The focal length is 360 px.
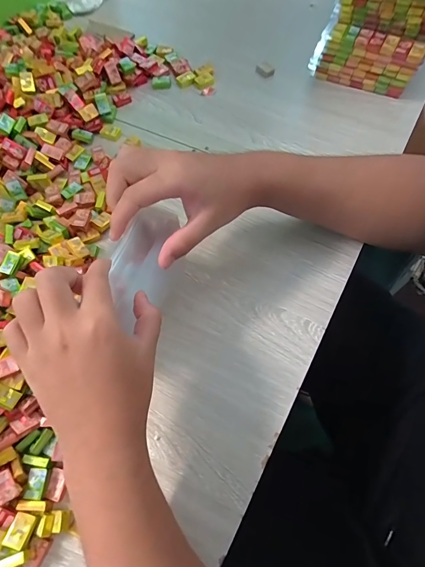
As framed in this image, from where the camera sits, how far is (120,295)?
1.118ft

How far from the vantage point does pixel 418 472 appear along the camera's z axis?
1.386ft

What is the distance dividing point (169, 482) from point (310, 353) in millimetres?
186

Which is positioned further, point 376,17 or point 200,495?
point 376,17

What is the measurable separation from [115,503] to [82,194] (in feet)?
1.167

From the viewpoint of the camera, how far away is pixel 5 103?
46.9cm

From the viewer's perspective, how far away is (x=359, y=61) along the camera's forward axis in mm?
516

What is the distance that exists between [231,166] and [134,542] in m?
0.301

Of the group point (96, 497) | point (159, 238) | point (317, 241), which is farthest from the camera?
point (317, 241)

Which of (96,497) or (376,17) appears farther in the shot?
(376,17)

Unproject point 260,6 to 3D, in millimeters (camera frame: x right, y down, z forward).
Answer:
(93, -542, 760)

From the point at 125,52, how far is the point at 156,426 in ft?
1.884

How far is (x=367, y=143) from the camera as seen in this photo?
0.509m

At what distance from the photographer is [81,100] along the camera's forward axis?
0.523 meters

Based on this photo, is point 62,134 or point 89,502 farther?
point 62,134

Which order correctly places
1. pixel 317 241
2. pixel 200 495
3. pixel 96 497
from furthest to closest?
pixel 317 241
pixel 200 495
pixel 96 497

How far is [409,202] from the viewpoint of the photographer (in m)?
0.379

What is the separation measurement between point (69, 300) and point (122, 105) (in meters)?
0.412

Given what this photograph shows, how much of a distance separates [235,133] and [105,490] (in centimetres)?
46.7

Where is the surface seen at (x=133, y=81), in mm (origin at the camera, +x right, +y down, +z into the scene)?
(-121, -303, 567)

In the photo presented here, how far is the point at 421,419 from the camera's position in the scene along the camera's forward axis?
0.451 m

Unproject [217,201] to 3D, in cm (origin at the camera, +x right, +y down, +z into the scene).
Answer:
(0.4, -6.9, 31.6)

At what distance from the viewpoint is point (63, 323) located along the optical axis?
23.4cm
